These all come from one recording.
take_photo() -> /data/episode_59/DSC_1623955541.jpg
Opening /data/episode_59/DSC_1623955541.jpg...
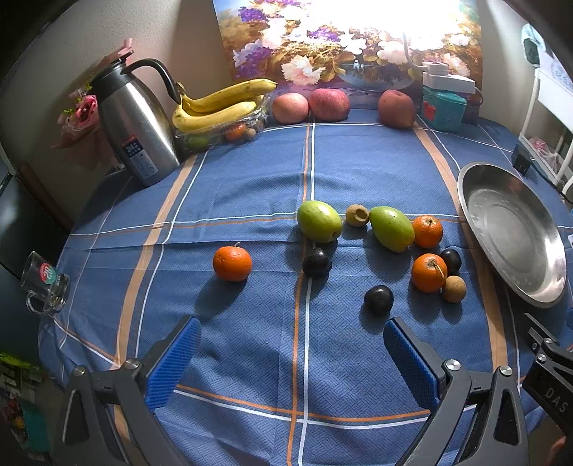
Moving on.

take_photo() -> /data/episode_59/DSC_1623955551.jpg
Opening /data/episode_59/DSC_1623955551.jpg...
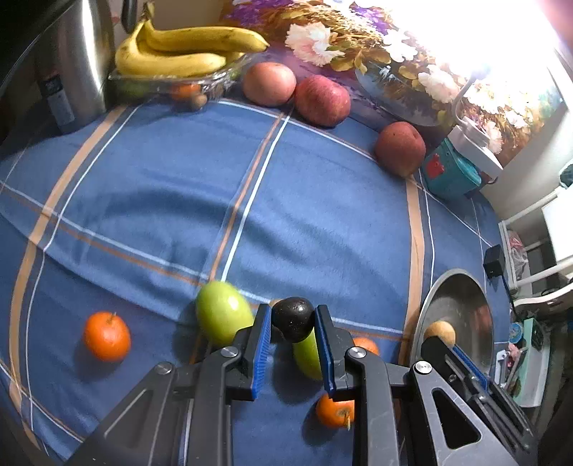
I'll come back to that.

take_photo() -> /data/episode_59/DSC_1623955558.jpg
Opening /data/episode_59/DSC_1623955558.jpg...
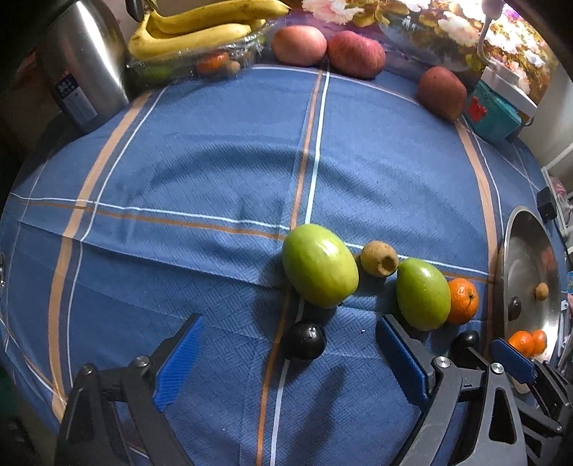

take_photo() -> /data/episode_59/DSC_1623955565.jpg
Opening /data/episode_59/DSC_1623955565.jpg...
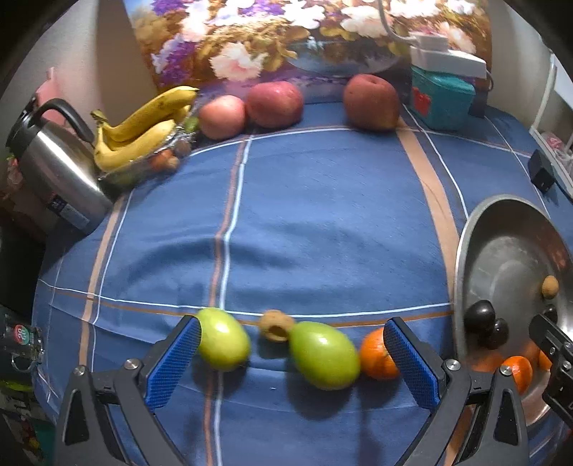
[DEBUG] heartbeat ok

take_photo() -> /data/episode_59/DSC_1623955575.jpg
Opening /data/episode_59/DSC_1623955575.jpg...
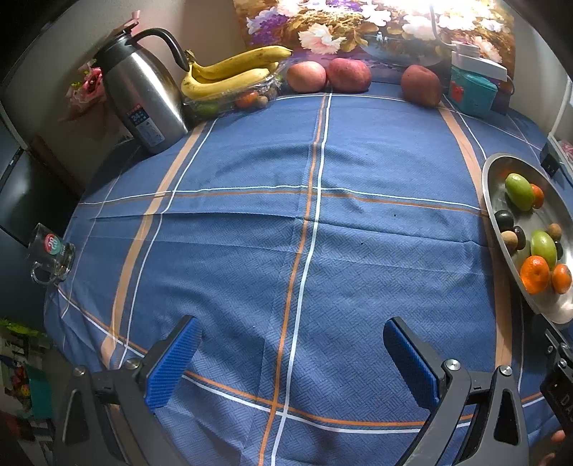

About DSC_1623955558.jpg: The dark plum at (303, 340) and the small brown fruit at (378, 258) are 6.6 cm apart.
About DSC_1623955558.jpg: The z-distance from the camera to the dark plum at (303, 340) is 11.0 cm.
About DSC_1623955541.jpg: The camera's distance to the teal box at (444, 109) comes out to 27.1 cm.
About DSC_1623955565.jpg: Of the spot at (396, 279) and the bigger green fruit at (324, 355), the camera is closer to the bigger green fruit at (324, 355).
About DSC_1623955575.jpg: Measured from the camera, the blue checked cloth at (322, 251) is 19.1 cm away.
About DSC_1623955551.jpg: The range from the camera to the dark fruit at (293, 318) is 11.3 cm.
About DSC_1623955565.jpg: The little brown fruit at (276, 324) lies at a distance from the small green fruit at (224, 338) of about 3.6 cm.
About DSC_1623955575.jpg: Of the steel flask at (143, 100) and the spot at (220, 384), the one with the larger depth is the steel flask at (143, 100).
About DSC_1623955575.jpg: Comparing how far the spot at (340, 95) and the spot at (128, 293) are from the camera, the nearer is the spot at (128, 293).
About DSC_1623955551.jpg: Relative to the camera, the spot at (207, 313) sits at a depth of 12.9 cm.
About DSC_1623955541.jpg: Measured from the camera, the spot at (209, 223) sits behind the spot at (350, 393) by 12.1 cm.
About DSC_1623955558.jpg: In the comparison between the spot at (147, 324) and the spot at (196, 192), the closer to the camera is the spot at (147, 324).
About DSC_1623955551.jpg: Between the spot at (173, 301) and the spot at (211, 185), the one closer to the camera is the spot at (173, 301).
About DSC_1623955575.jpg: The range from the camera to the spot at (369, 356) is 14.7 cm.
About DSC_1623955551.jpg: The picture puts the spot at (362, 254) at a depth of 21.1 cm.
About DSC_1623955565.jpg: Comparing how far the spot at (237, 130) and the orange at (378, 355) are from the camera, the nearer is the orange at (378, 355).
